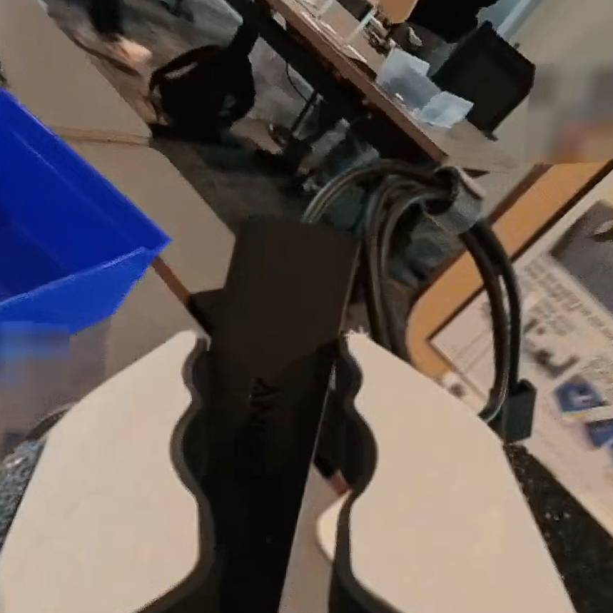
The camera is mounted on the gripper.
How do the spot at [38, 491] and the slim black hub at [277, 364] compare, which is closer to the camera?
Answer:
The spot at [38, 491]
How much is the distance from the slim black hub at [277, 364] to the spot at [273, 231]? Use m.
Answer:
~0.033 m
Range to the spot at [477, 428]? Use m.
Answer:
~0.097 m
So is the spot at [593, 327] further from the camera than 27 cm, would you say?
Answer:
Yes
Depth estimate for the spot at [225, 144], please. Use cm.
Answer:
~288.8 cm
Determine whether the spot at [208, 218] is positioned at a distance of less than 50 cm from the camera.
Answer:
No
